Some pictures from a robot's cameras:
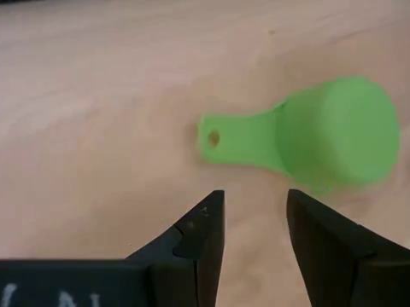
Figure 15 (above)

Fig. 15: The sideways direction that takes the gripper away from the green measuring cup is left.
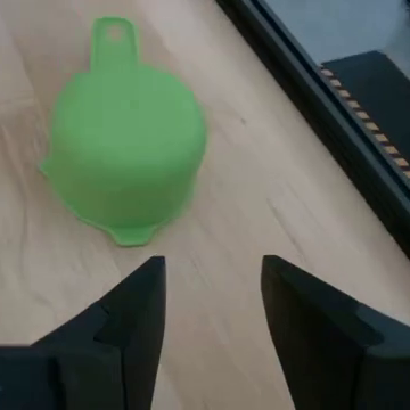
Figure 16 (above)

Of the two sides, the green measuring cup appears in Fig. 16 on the left.
